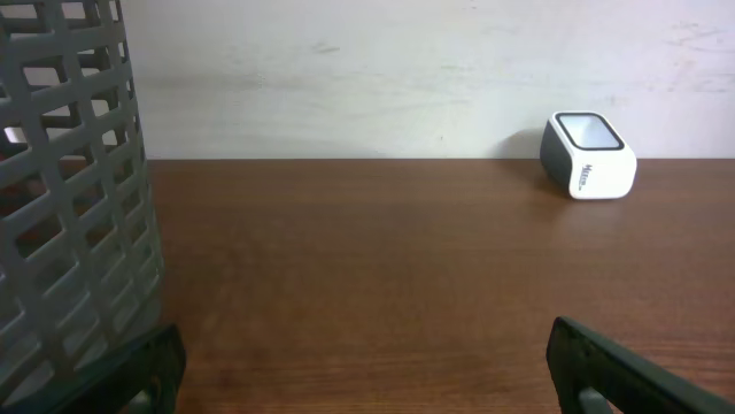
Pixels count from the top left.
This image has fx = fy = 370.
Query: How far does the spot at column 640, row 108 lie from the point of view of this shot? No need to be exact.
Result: 59 cm.
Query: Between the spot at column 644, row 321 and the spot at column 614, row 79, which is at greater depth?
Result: My answer is the spot at column 614, row 79.
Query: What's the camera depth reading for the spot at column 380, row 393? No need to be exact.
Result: It's about 26 cm away.
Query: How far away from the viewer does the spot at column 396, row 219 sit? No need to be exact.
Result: Roughly 45 cm from the viewpoint.
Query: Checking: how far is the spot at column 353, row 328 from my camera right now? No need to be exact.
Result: Around 31 cm.
